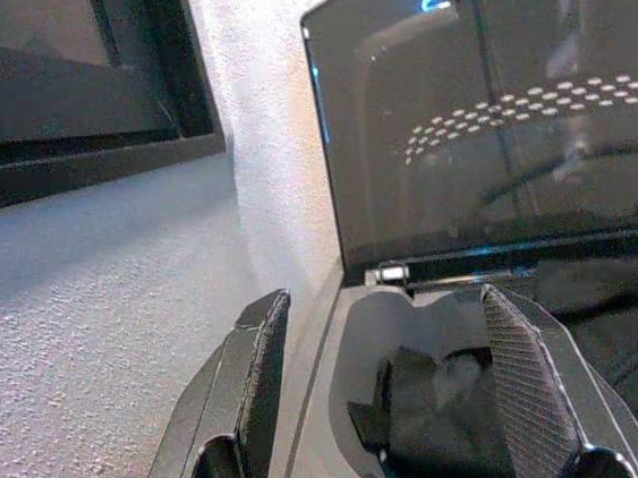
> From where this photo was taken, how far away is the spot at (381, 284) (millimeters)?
490 millimeters
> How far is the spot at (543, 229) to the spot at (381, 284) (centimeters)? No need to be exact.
17 centimeters
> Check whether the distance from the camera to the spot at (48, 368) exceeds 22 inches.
No
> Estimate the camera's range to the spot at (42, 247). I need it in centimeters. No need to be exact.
34 centimeters
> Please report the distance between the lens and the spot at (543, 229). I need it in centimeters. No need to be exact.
46 centimeters
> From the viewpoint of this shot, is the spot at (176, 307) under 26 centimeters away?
No
